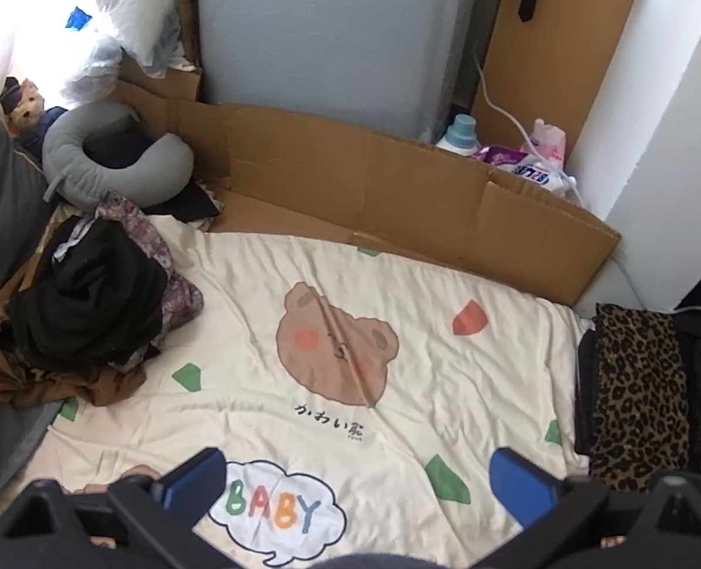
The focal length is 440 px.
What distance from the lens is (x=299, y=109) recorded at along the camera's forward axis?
75.3 centimetres

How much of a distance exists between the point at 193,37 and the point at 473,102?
60.6 centimetres

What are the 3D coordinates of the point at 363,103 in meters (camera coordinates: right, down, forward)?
(0.022, -0.322, 0.714)

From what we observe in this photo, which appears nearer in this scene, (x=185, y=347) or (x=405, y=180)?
(x=185, y=347)

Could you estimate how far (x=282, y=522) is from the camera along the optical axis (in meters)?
0.47

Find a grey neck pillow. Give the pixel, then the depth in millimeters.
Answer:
(119, 160), 721 millimeters

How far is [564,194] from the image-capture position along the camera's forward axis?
67.3 centimetres

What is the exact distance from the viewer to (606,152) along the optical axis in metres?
0.66

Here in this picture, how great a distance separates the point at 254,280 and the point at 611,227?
614 mm

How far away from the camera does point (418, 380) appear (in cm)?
63.3

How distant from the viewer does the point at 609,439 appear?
53.2 centimetres

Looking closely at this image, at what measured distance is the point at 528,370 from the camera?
2.141 feet

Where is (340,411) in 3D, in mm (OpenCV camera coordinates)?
(-14, 178, 589)

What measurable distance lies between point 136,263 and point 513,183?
60.8 cm

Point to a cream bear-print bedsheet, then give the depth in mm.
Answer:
(418, 381), 631 mm

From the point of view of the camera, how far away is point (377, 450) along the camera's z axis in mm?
553

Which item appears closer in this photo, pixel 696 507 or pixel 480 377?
pixel 696 507

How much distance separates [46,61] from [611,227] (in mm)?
1137

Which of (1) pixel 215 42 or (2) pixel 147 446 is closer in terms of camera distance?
(2) pixel 147 446

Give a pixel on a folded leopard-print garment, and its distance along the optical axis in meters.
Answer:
(635, 388), 0.556 meters
